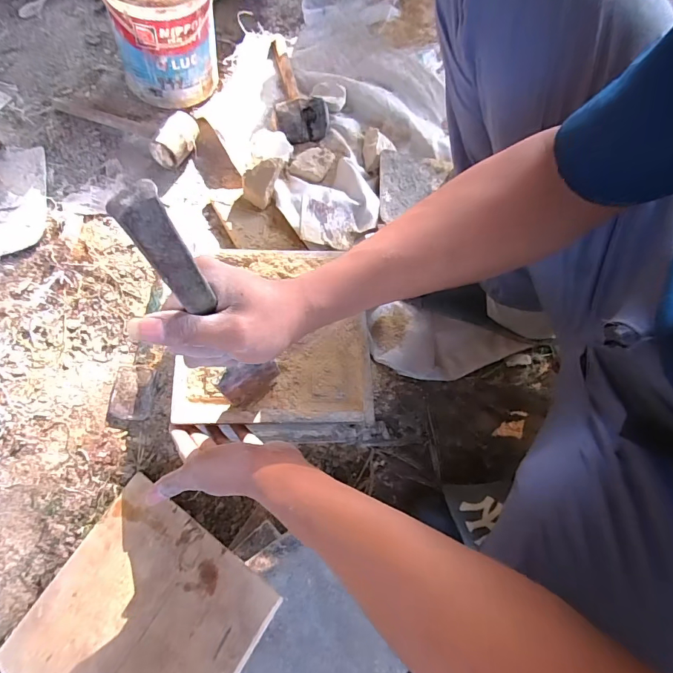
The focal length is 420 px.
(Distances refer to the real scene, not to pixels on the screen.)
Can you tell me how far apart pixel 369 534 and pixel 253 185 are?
0.568 meters

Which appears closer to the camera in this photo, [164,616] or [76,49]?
[164,616]

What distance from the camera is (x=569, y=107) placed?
423 millimetres

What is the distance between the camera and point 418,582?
0.249 metres

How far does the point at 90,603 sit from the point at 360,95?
36.63 inches

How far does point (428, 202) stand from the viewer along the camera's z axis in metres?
0.339

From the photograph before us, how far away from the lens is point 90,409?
553 millimetres

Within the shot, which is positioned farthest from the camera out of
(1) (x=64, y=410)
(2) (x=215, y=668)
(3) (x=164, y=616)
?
(1) (x=64, y=410)

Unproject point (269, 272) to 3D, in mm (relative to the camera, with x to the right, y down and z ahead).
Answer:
(-87, -79, 521)

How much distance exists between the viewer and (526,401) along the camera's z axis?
2.143 ft

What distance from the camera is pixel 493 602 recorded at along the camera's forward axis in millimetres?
234

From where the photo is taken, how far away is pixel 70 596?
441 millimetres

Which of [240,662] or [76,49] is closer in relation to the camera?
[240,662]

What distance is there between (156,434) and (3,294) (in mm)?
330

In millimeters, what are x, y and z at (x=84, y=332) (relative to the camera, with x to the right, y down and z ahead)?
(-382, -5, 593)

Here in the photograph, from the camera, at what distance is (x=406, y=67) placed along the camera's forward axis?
0.867 metres

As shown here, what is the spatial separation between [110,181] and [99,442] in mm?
456

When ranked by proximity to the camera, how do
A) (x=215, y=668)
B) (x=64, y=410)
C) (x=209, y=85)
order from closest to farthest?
(x=215, y=668), (x=64, y=410), (x=209, y=85)

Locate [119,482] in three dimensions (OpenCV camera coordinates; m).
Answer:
(-0.289, 0.194, 0.519)

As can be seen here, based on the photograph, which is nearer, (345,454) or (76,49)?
(345,454)

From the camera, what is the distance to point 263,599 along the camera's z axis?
1.324 ft

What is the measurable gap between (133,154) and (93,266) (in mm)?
252

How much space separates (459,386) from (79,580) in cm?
56.7
